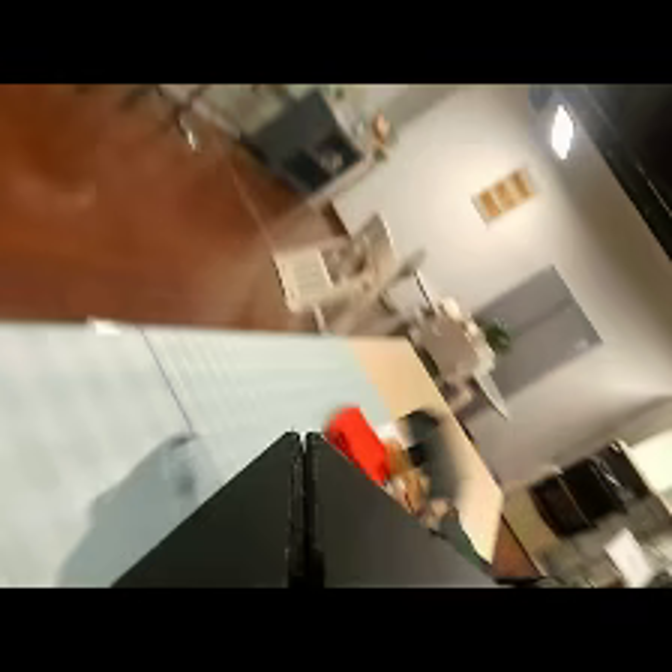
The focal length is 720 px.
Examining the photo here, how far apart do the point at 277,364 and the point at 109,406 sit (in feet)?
2.044

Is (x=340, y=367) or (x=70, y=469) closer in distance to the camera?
(x=70, y=469)

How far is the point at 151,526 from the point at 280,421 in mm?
519

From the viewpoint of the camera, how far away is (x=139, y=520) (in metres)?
0.778

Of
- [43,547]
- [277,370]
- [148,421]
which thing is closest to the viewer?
[43,547]

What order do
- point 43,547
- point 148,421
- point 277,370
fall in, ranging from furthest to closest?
1. point 277,370
2. point 148,421
3. point 43,547

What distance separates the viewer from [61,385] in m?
0.778

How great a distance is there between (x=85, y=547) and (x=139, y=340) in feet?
1.185

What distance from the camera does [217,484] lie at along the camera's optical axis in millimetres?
972

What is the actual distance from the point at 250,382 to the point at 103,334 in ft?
1.273

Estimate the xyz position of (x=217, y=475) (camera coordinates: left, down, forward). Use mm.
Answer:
(131, 175, 985)

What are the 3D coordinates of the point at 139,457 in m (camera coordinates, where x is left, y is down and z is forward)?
(0.202, 0.128, 0.839)

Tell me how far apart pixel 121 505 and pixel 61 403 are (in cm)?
12.6

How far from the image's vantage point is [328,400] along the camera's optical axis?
1.616 metres

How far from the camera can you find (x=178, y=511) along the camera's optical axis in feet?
2.805

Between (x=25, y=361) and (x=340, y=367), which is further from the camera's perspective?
(x=340, y=367)

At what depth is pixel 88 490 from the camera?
730 mm

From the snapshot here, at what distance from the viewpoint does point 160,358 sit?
101.4 cm

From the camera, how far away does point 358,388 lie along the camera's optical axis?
1.927 meters

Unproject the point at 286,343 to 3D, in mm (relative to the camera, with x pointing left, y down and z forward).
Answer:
(58, -9, 1559)

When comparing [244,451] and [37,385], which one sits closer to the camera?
[37,385]

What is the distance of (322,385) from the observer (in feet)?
5.381

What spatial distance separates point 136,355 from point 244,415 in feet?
0.861
